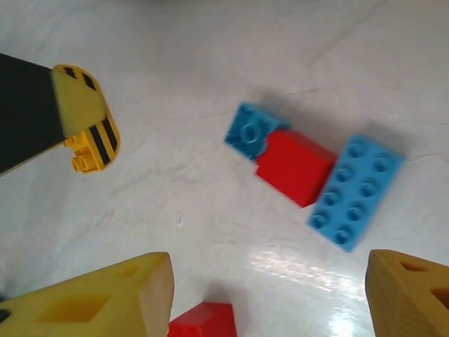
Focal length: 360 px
Rotate the picture 270 degrees clockwise. Does the small blue lego at (250, 128) end up below or above the oblong blue lego at (357, 190)?
A. below
B. above
=> A
Does the right side of the frame lie nearer to the oblong blue lego at (357, 190) than the left side does?
A. yes
B. no
=> A
Which side of the frame should the arm head for if it wants to avoid the red lego at (294, 167): right or left?
A. right
B. left
=> B
